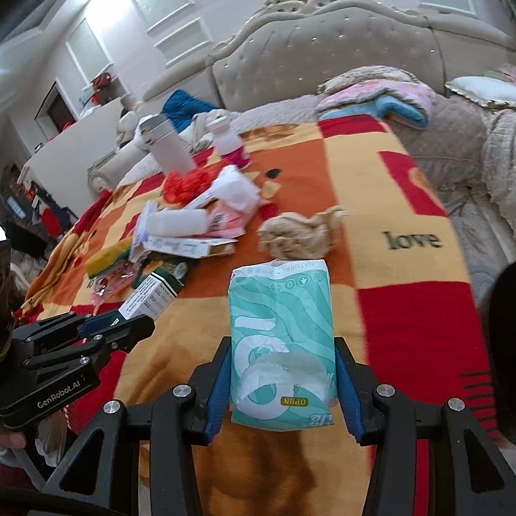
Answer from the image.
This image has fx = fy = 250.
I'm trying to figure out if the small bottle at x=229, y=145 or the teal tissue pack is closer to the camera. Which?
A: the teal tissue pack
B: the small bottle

A

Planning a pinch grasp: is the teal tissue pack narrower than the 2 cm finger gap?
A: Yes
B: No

B

